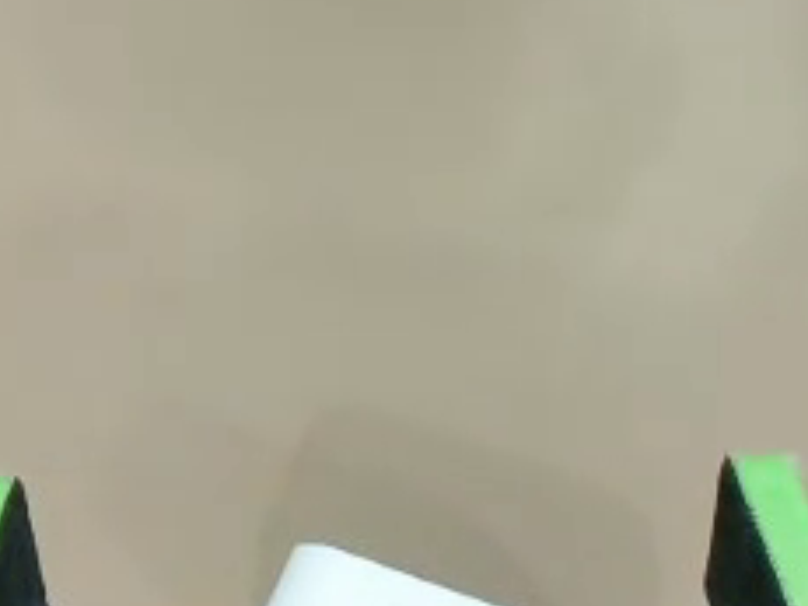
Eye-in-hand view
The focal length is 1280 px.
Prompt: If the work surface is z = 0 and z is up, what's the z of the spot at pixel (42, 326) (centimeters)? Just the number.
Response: 0.0

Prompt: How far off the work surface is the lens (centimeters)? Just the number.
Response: 44.4

